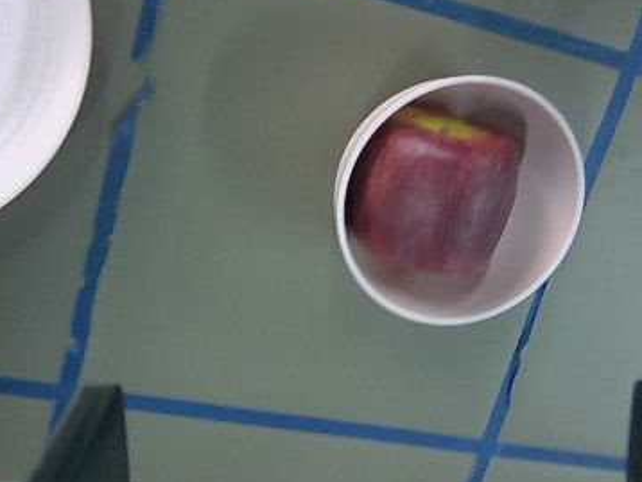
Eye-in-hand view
| the point at column 400, row 162 camera depth | 35.7 cm |
| the point at column 52, row 172 camera range | 38.5 cm |
| Euclidean the point at column 110, row 350–the point at column 400, row 162 | 17.8 cm |
| the point at column 242, row 319 camera range | 43.4 cm |
| the point at column 357, row 103 camera depth | 40.7 cm |
| the point at column 110, row 350 distance to camera | 42.4 cm |
